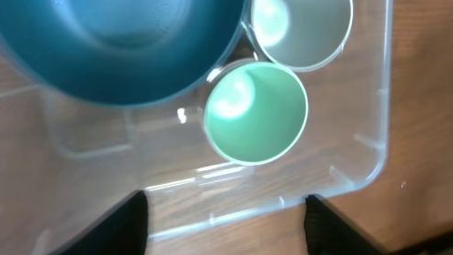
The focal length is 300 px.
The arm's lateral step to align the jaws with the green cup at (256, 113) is 29 millimetres to the right.
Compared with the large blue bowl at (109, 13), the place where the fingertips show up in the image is lower.
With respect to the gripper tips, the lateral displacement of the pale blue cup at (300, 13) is 66 millimetres to the right.
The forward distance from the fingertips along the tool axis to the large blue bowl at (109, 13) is 187 millimetres.
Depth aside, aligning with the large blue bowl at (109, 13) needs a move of 101 millimetres to the left and 28 millimetres up.
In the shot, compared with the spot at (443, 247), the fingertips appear higher.
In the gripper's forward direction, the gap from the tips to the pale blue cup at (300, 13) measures 205 millimetres.
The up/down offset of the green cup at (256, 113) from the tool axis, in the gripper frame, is 74 millimetres down.
